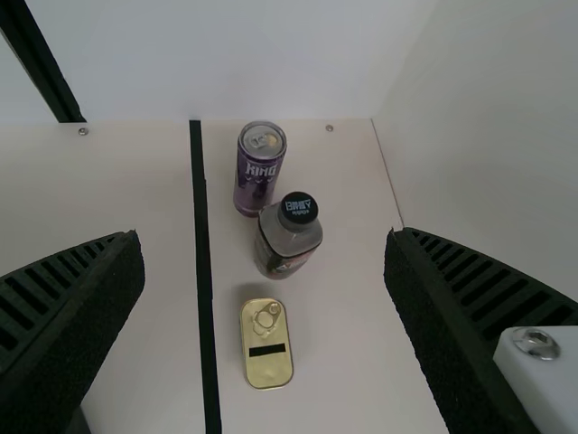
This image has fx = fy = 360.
Question: Taking depth into account, what's the distance between the spot at x=267, y=360 and the spot at x=100, y=231?
Answer: 28.3 centimetres

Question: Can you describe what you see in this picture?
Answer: A purple can, a clear bottle with a black cap and a flat gold tin with a pull ring are lined up on a pale surface beside a long black strip, with dark ribbed gripper fingers on either side.

Question: Distance of the spot at x=267, y=360 from the lens?
Answer: 40.4 centimetres

Question: Report the depth value at the spot at x=100, y=231.
Answer: 48.0 centimetres

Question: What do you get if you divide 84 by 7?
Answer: 12

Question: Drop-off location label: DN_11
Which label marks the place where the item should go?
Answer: It should go to the location labelled DN_11.

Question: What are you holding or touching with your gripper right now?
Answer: My gripper isn't holding anything; its fingers are open.

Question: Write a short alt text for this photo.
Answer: A wrist-camera view of three containers standing or lying on a pale surface between two dark ribbed gripper fingers.

